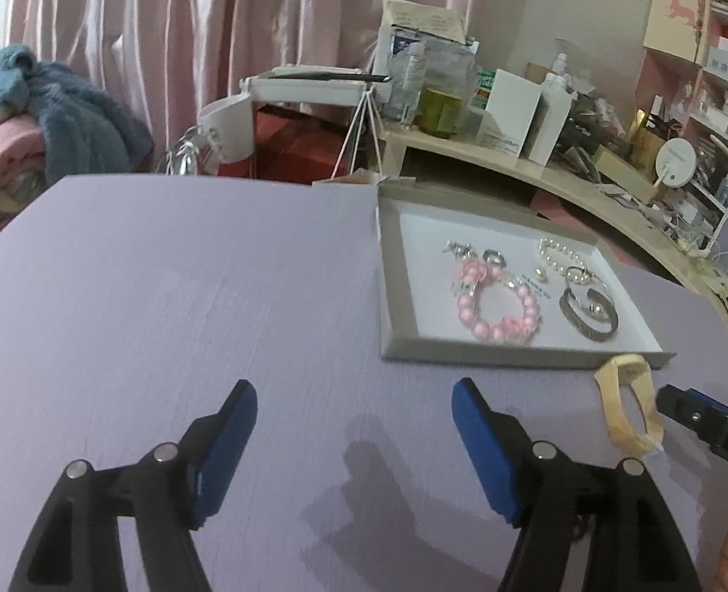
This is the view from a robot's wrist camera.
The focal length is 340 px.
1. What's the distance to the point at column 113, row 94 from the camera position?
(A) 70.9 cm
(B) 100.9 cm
A
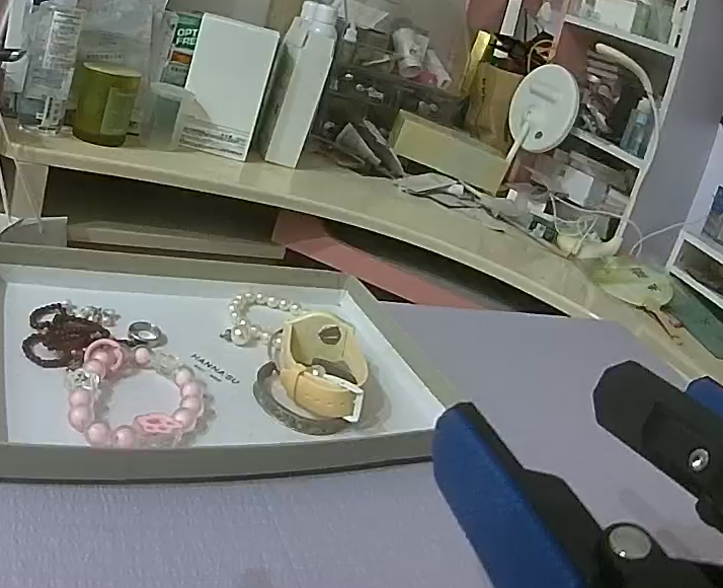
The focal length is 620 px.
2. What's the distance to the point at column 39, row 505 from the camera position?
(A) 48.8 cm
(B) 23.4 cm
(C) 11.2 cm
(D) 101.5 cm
B
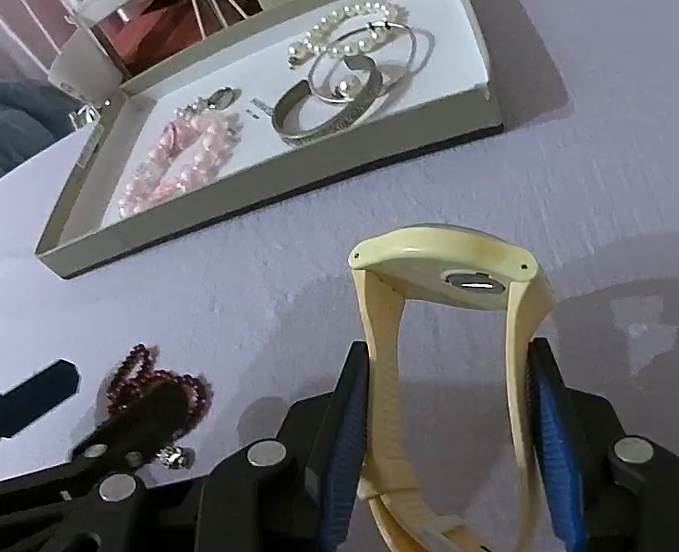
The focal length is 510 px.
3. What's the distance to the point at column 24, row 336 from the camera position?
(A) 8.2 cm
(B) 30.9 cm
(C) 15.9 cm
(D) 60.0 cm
B
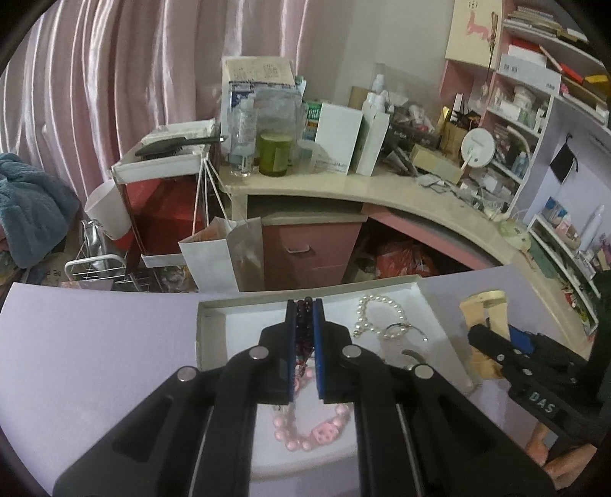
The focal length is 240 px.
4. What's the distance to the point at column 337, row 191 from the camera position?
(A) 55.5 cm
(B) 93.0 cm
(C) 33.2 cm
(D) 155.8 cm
A
